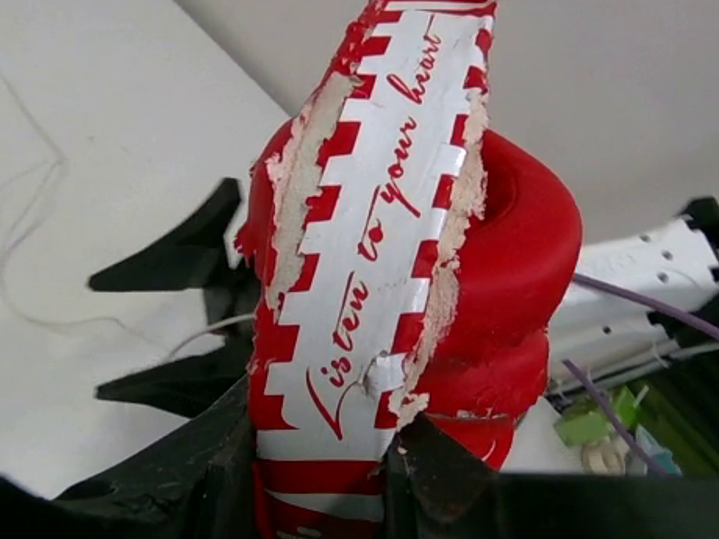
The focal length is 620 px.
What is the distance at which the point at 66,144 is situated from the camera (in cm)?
65.8

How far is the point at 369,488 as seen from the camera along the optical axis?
0.101 meters

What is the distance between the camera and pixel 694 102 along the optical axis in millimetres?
693

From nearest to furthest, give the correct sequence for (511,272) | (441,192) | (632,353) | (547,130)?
(441,192) → (511,272) → (547,130) → (632,353)

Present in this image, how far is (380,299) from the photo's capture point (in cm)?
9.7

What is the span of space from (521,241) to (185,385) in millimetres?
288

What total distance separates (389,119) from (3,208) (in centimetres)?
58.7

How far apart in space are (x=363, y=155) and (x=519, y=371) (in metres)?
0.065

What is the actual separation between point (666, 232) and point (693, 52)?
0.292 metres

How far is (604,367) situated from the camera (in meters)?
0.884

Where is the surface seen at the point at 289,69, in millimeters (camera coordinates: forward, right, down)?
(888, -99, -283)

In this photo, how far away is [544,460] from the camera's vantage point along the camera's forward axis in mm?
890

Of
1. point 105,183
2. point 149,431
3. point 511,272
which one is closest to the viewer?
point 511,272

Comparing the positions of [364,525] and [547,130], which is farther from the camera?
[547,130]

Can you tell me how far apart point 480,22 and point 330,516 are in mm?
94

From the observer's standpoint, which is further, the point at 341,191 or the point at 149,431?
the point at 149,431

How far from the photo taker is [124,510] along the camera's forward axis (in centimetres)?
6.1

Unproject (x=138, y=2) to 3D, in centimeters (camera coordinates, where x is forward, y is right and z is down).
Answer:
(83.9, -29.7, -35.8)

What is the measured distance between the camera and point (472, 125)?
0.353 feet

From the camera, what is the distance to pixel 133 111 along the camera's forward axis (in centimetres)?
73.9

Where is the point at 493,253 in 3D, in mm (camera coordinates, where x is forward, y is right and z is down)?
(125, 27, -3)

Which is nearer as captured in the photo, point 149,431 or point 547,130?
point 149,431

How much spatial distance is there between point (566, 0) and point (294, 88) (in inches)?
15.10
